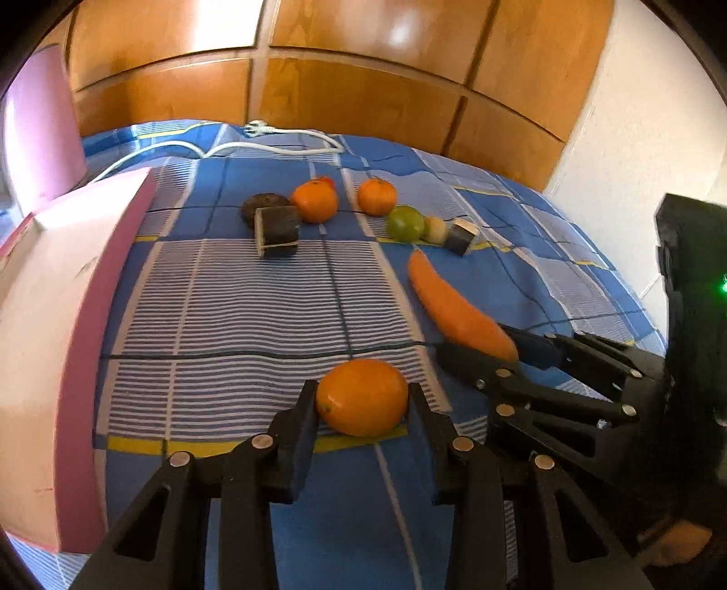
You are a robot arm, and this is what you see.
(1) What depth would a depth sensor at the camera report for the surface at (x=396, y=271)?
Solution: 7.9in
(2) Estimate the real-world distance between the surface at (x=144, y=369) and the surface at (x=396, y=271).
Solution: 6.8in
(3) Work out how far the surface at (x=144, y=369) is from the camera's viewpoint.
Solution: 4.2in
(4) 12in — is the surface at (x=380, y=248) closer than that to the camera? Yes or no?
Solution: Yes
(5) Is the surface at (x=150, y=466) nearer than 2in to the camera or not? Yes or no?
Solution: No
